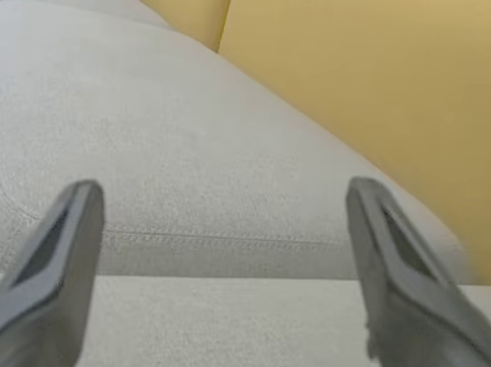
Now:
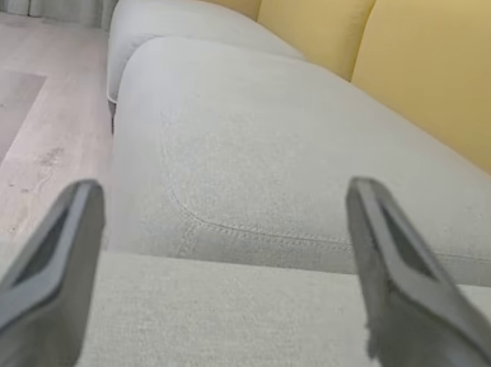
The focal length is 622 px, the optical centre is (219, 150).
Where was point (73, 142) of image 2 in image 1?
out of view
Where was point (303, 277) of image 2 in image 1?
[145, 291]
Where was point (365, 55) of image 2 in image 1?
[232, 24]
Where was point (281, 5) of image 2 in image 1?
out of view
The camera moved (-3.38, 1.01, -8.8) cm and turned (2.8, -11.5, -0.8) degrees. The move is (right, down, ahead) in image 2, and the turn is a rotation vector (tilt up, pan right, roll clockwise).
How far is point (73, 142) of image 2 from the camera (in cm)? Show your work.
In image 1: out of view, so can't triangulate
Estimated depth ≈ 171.3 cm
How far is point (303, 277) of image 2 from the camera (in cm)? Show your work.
In image 1: (145, 291)
Lens distortion: small
Without the rotation = (145, 291) rotated by (-2.8, 11.5, 0.8) degrees = (268, 323)
Parallax in y = 323 - 277 = 46 px
Pixels from centre = 323 - 150 = 173 px
Depth = (focal length * move down - pixels from centre * move ahead) / parallax = (622 * 1.01 - 173 * (-8.8)) / 46 = (628.22 - (-1522.4)) / 46 = 2150.62 / 46 = 46.8 cm
